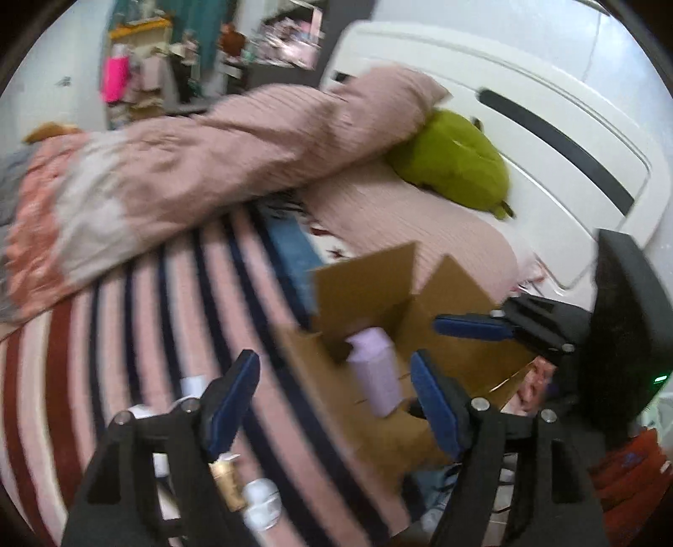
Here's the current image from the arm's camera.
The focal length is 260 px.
How far apart, point to point, are the green plush located at (454,164) and the spot at (290,490)? No need to be exact.

0.64 m

What distance is there between the pink duvet located at (210,147) and the spot at (371,348)? No need to be exact.

0.40 m

Point to the striped blanket, then give the depth in metres.

(126,337), 0.27 m

